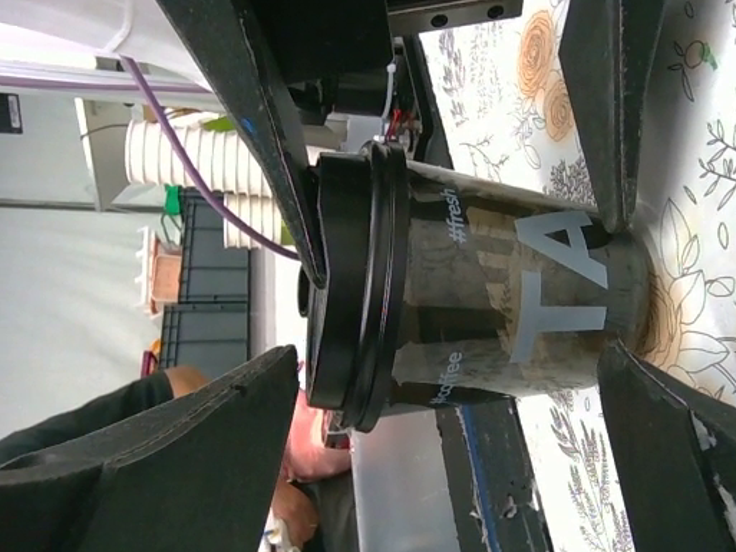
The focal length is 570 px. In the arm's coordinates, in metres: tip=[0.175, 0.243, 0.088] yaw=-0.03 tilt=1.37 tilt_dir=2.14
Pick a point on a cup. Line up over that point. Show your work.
Cup: pixel (497, 301)
Going straight down, the gripper lands at: (448, 356)
Gap right in the image ≈ 0.003 m
Gap up in the image ≈ 0.015 m
Image right, in the arm's axes = (cos(yaw), sin(yaw)) = (cos(-0.03), sin(-0.03)) = (1.000, -0.030)
Image up, in the arm's axes = (-sin(yaw), cos(yaw)) = (0.030, 1.000)
Move = gap right × image right + gap up × image up = 0.003 × (1.000, -0.030) + 0.015 × (0.030, 1.000) = (0.003, 0.015) m
New position = tip + move = (0.175, 0.243) + (0.003, 0.015) = (0.178, 0.258) m
Length of the move = √(0.003² + 0.015²) = 0.015 m
Lined up before the move (within 0.02 m)? 0.015 < 0.02, so yes
